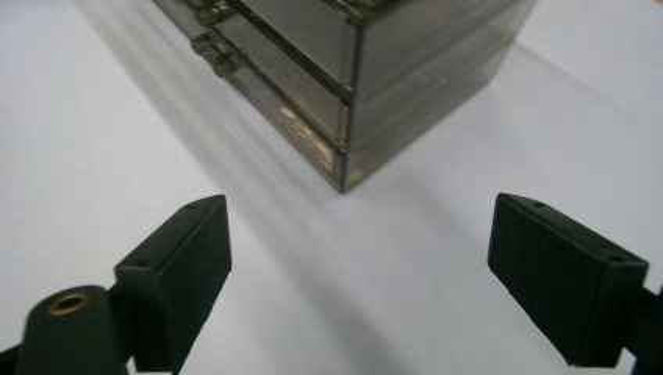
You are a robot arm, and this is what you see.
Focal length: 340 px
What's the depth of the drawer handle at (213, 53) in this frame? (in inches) 8.0 in.
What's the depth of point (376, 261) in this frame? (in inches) 6.7 in.
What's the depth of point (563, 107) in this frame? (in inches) 8.6 in.
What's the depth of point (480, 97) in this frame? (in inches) 8.7 in.
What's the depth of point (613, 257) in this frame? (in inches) 2.5 in.
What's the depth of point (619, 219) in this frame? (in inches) 7.2 in.
